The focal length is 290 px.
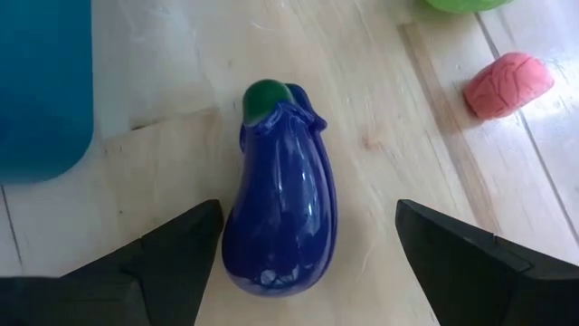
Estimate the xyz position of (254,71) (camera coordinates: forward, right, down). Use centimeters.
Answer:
(11.9, -1.3, -3.7)

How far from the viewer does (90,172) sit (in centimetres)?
10.5

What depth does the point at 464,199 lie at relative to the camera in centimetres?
12.6

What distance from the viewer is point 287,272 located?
84 millimetres

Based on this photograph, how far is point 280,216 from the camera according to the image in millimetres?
85

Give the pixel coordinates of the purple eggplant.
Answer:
(279, 213)

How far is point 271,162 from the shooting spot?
89mm

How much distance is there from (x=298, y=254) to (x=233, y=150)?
49 mm

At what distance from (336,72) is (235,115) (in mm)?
46

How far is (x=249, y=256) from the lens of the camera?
3.30 inches

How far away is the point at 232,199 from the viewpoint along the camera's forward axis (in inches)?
4.40

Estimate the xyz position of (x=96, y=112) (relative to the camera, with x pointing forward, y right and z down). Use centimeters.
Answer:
(10.7, -7.0, -1.8)

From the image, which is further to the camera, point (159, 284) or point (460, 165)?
point (460, 165)

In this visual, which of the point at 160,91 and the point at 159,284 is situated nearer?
the point at 159,284

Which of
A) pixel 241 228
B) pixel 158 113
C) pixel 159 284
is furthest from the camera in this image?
pixel 158 113

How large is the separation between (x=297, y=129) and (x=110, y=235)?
0.076 m

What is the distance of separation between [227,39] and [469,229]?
10.8 cm

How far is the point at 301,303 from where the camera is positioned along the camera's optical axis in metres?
0.111
